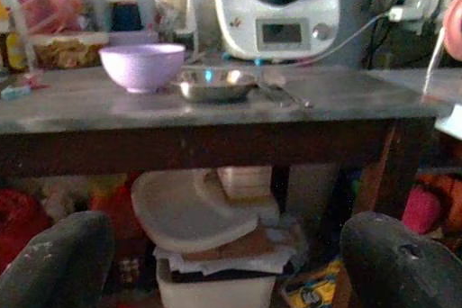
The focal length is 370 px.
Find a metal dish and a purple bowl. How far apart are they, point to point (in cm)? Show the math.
Metal dish: at (195, 88), depth ≈ 50.3 cm
Purple bowl: at (143, 67), depth ≈ 54.3 cm
Difference across the image ≈ 9.0 cm
Depth difference = 54.3 − 50.3 = 4.0 cm
Total distance = √(difference across the image² + depth difference²) = √(9.0² + 4.0²) = 9.8 cm
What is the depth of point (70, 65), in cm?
80.1
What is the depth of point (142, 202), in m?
1.077
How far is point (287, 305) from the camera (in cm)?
111.0
